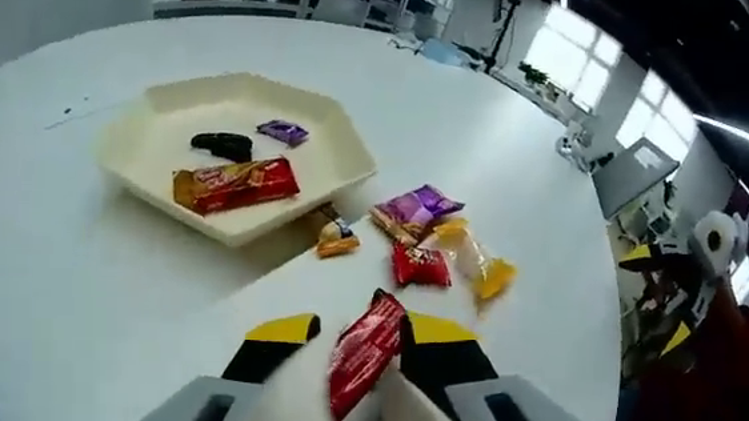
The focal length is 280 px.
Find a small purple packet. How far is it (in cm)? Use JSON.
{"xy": [291, 133], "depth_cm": 23.5}
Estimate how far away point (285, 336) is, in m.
0.09
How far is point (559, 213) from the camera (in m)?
0.33
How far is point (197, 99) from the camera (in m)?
0.23
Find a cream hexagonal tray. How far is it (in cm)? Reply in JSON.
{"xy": [145, 147], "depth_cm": 17.5}
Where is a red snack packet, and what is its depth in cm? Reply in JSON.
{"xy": [421, 267], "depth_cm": 16.7}
